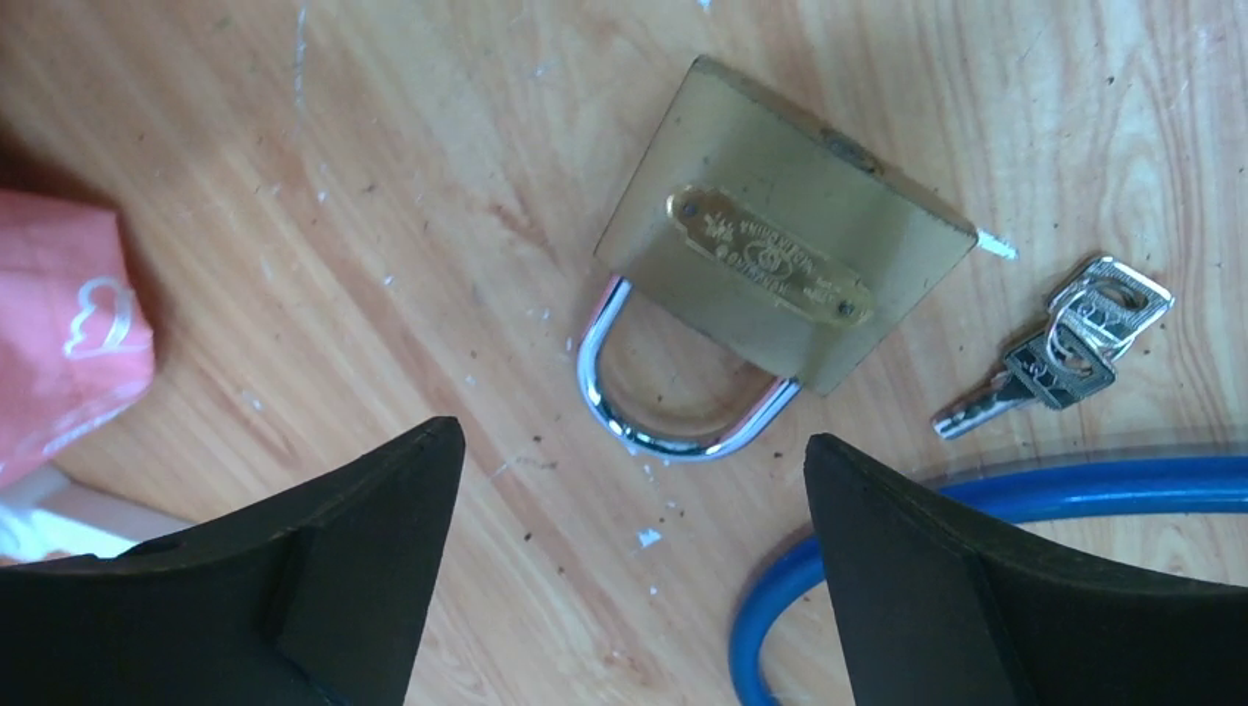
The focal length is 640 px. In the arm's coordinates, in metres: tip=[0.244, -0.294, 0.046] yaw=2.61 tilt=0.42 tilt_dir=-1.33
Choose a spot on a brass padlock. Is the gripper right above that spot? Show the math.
Brass padlock: pixel (777, 236)
Going straight down, the gripper lands at: (672, 361)
Gap right in the picture ≈ 0.026 m
Gap up in the picture ≈ 0.047 m
Picture right, in the arm's axes = (cos(yaw), sin(yaw)) = (cos(2.61), sin(2.61)) = (-0.862, 0.507)
Picture up, in the arm's axes = (-sin(yaw), cos(yaw)) = (-0.507, -0.862)
Move = gap right × picture right + gap up × picture up = 0.026 × (-0.862, 0.507) + 0.047 × (-0.507, -0.862) = (-0.046, -0.027) m
Target = tip + move = (0.244, -0.294) + (-0.046, -0.027) = (0.198, -0.321) m
Distance to move = √((-0.046)² + (-0.027)²) = 0.053 m
Lined up (within 0.02 m)? 0.053 ≥ 0.02, so no
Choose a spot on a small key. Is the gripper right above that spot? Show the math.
Small key: pixel (1029, 383)
Going straight down, the gripper lands at: (672, 361)
Gap right in the picture ≈ 0.086 m
Gap up in the picture ≈ 0.014 m (measured in the arm's xy plane; from this camera angle, the point appears below the landing spot)
Picture right, in the arm's axes = (cos(yaw), sin(yaw)) = (cos(2.61), sin(2.61)) = (-0.862, 0.507)
Picture up, in the arm's axes = (-sin(yaw), cos(yaw)) = (-0.507, -0.862)
Move = gap right × picture right + gap up × picture up = 0.086 × (-0.862, 0.507) + 0.014 × (-0.507, -0.862) = (-0.081, 0.032) m
Target = tip + move = (0.244, -0.294) + (-0.081, 0.032) = (0.163, -0.262) m
Distance to move = √((-0.081)² + 0.032²) = 0.087 m
Lined up (within 0.02 m)? 0.087 ≥ 0.02, so no
